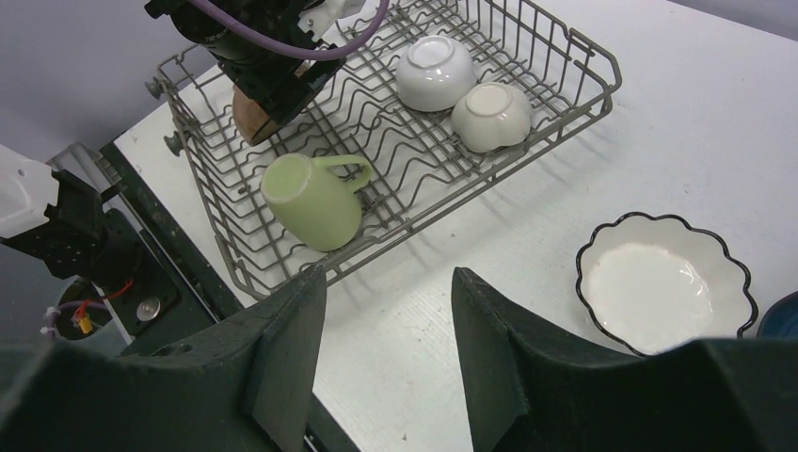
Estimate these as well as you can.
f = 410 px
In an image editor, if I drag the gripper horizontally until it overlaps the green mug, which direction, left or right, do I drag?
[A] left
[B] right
[A]
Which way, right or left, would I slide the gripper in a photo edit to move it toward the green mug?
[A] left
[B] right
[A]
